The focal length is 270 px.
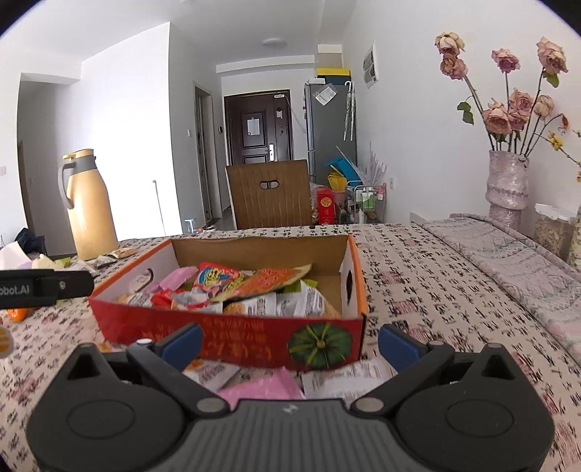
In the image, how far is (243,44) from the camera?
9.449ft

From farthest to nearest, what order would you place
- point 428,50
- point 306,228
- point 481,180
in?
point 428,50
point 481,180
point 306,228

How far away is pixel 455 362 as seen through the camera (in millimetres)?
73

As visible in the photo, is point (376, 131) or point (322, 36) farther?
point (322, 36)

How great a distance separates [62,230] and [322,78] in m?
3.904

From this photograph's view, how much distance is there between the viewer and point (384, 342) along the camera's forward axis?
12.1 cm

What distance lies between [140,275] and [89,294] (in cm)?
24.6

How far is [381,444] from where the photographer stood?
0.140 feet

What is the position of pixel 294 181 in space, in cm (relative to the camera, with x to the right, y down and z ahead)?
(1.4, -38.6, 125.1)

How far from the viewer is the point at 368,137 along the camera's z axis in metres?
2.316

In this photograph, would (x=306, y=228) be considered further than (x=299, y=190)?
No

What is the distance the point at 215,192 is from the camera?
390.4cm

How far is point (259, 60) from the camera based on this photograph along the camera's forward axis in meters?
3.552

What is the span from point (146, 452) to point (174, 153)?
3.028 metres

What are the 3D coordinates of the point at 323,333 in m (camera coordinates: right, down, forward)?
(0.028, 0.061, 0.225)

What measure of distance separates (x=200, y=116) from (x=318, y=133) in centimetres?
183.8

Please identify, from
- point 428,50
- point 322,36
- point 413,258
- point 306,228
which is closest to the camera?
point 413,258

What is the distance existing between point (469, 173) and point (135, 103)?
3062 millimetres

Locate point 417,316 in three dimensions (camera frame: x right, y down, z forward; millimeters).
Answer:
(164, 70, 320)

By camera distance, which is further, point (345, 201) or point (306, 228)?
point (345, 201)

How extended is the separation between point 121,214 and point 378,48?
308.7 cm

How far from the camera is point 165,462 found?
3.6 centimetres

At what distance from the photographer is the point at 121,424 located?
4.2 centimetres
